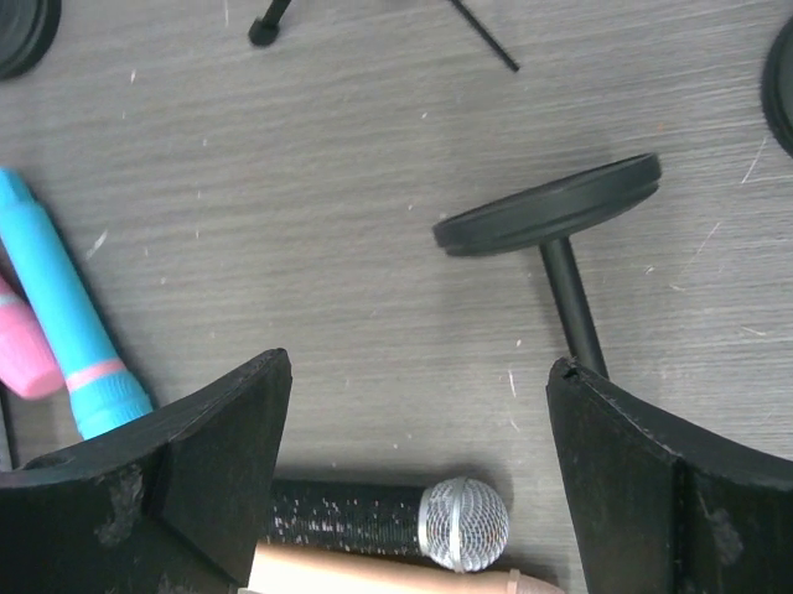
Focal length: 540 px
(1) In the left-right direction, how far is the peach-beige microphone located at (293, 569) from the fingers? Tell me briefly.
Solution: 8.0 cm left, approximately.
(2) What's the depth to the peach-beige microphone located at (293, 569)? Tell me briefly.
Solution: Its depth is about 33.0 cm.
